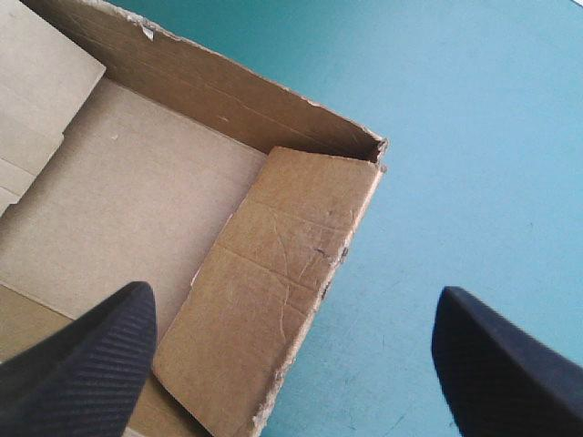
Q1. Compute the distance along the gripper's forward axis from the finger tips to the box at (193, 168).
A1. About 22.8 cm

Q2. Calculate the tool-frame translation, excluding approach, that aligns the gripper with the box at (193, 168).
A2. Left by 7.7 cm and down by 2.9 cm

